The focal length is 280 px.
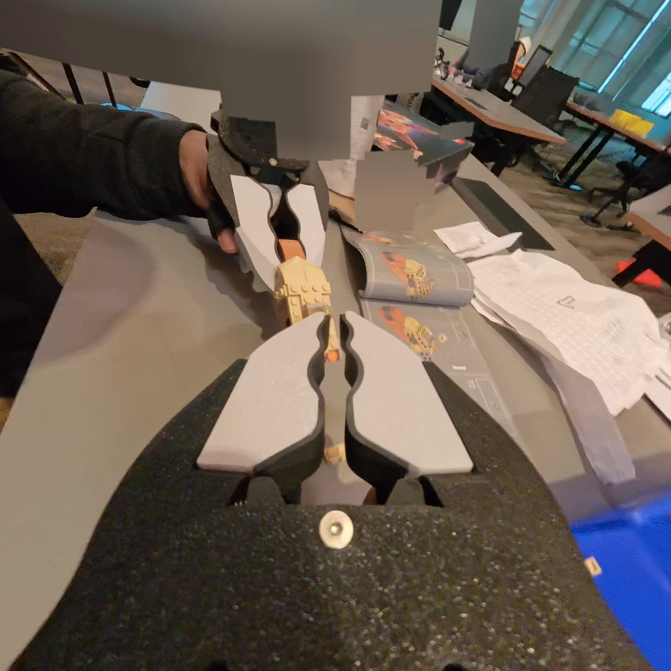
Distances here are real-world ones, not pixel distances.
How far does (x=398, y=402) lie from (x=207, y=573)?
0.183 ft

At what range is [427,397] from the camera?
3.22 inches

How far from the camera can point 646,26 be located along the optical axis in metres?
4.166

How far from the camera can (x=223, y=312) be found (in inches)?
10.06

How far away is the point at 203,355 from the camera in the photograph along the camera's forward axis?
22.5cm

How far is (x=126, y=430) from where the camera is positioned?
0.594 feet

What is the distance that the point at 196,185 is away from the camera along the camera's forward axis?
25.0 centimetres

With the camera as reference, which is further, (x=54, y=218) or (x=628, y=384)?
(x=54, y=218)

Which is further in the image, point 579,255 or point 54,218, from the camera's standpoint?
point 54,218

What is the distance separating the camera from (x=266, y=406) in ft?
0.256

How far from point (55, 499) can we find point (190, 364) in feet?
0.333

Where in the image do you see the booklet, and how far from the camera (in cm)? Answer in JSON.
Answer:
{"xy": [410, 268], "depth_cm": 29.9}

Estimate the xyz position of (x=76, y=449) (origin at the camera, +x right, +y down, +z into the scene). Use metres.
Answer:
(-0.155, 0.068, 0.169)

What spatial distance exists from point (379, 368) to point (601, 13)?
7781mm

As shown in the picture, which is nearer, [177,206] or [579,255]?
[177,206]

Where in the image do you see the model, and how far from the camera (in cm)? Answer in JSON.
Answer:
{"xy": [303, 287], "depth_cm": 18.8}

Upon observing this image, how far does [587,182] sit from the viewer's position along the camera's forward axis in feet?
13.559

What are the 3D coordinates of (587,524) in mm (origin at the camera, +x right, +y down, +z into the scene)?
(138, 103, 154)

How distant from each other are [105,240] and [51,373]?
147 millimetres
